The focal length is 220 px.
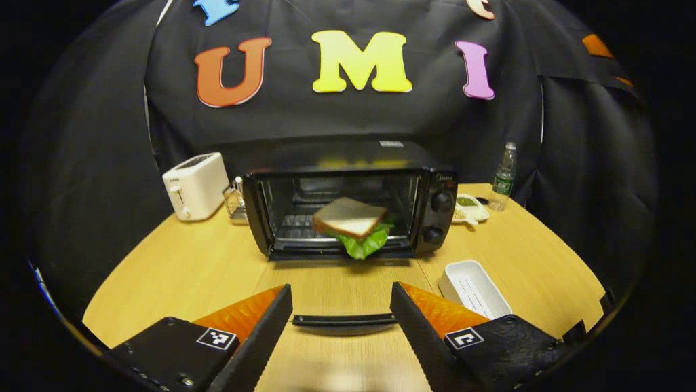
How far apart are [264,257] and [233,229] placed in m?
0.14

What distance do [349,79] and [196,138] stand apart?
1.907ft

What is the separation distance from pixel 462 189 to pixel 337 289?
0.55 m

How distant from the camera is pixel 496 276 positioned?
29.8 centimetres

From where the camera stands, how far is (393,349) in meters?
0.20

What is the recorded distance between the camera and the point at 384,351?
20.3 cm

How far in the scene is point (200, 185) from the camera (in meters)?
0.45

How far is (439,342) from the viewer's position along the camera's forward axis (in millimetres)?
64

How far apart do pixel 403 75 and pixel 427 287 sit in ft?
2.25

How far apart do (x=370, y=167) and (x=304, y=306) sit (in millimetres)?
249

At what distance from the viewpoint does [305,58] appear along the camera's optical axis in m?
0.55

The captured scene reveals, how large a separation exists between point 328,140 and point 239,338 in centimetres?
65.6

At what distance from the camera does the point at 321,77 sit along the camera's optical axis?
23.11 inches

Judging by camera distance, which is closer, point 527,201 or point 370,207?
point 370,207

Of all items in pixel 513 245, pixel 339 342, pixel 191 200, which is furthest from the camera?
pixel 191 200

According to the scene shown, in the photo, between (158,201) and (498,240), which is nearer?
(498,240)

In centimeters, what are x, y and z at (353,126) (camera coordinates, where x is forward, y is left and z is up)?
(65.4, -1.7, 24.9)

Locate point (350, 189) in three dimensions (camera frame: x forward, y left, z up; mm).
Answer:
(480, -5, 15)

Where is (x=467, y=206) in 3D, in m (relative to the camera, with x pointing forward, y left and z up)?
(0.506, -0.315, -0.030)

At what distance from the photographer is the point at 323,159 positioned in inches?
13.41

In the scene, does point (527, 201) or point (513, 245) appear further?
point (527, 201)

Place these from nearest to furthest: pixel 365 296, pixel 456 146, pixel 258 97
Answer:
pixel 365 296, pixel 258 97, pixel 456 146

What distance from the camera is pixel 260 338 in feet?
0.25
